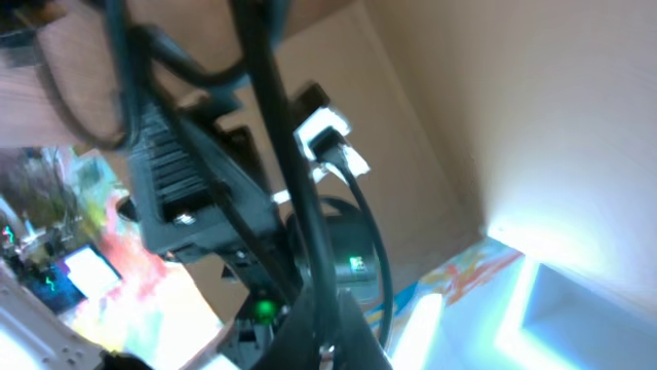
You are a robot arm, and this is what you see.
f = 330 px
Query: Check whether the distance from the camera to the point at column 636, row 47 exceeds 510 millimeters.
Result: No.
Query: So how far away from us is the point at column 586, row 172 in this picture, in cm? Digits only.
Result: 49.9
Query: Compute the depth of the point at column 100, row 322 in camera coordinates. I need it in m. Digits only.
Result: 2.264
